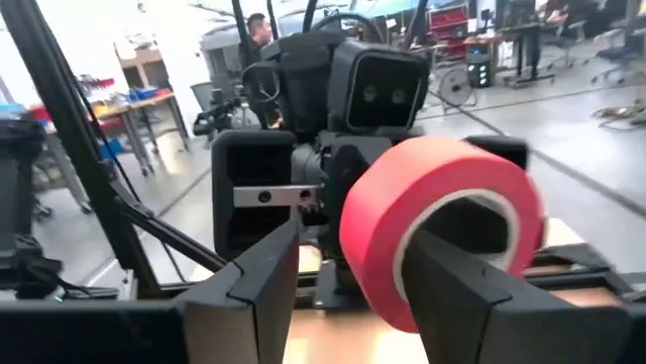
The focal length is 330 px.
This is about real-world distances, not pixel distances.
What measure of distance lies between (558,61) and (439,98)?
215.2 centimetres

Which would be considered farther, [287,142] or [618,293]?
[618,293]

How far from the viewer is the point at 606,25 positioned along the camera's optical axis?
16.169 feet

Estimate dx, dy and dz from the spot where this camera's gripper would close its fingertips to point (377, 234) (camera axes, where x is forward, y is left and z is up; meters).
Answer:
(-0.016, -0.005, 0.004)

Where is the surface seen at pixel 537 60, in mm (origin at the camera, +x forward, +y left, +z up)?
(5166, -3440, 1933)

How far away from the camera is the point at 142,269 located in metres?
0.55

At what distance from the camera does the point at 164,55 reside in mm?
4591

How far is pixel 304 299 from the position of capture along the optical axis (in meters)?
0.54

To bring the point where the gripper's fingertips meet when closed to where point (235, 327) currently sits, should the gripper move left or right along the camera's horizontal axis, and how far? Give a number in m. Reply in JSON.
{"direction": "left", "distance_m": 0.024}

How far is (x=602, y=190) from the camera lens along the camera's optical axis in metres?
2.31

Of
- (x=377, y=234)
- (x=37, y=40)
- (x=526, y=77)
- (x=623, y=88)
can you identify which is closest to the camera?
(x=377, y=234)

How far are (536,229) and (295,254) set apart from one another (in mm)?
81

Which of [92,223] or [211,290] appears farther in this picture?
[92,223]

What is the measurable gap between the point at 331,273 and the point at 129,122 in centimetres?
467.7

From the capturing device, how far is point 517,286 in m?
0.06

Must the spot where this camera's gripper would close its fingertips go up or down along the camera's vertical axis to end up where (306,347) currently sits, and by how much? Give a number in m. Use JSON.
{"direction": "down", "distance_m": 0.220}

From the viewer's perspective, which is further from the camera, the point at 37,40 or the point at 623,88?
the point at 623,88

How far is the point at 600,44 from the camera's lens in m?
5.06

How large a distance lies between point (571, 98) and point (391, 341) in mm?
5421

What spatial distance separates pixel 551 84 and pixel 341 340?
604.9 cm

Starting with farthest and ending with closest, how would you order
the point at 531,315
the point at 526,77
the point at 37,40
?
1. the point at 526,77
2. the point at 37,40
3. the point at 531,315

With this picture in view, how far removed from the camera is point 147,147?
5109 mm

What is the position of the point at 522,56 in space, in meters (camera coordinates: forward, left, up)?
(5.159, -3.193, 1.993)

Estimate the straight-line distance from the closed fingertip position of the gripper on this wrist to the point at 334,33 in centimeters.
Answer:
17.2

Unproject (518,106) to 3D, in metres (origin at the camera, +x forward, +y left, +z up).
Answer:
(4.524, -2.739, 1.043)

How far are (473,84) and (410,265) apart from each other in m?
5.84

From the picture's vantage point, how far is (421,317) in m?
0.09
